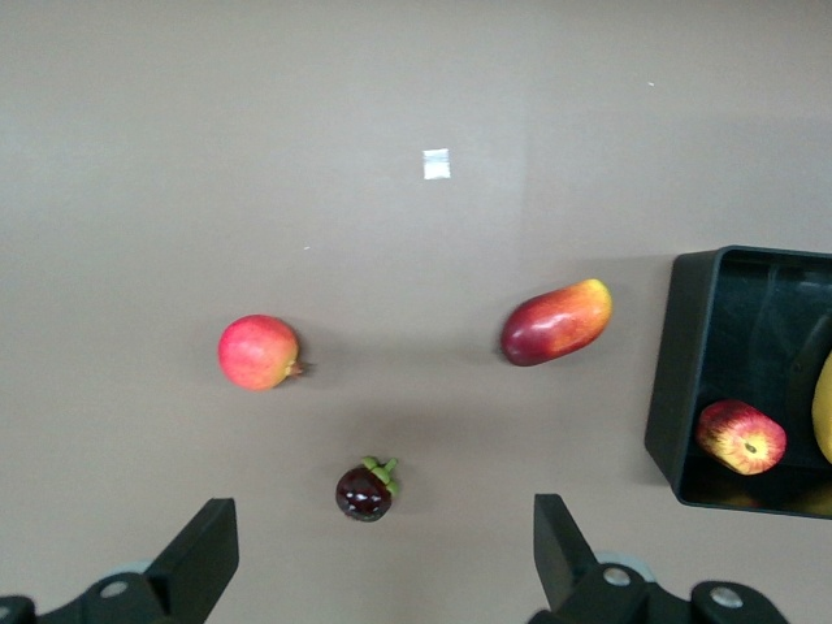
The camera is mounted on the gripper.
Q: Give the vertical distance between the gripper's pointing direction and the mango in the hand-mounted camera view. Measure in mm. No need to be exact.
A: Approximately 29mm up.
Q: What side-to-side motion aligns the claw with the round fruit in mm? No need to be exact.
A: I'd say 146mm left.
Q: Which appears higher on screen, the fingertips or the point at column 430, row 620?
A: In the photo, the fingertips appear higher than the point at column 430, row 620.
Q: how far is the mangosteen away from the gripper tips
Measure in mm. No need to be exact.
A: I estimate 386mm.
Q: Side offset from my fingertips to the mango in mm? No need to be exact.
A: Should be 140mm right.
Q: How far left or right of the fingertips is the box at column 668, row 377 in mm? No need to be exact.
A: 262mm right, roughly.
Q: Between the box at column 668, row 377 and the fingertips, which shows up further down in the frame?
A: The fingertips are further down in the frame.
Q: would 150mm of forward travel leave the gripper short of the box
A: yes
